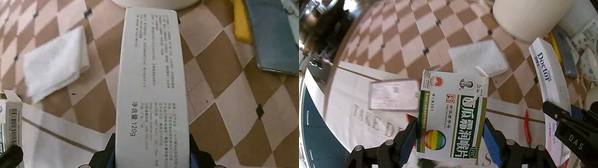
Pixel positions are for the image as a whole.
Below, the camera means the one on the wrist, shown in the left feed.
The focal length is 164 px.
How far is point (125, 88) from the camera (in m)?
0.11
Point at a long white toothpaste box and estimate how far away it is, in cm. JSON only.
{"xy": [153, 112], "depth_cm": 10.4}
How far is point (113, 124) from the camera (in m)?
0.17
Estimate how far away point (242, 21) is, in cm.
17.7
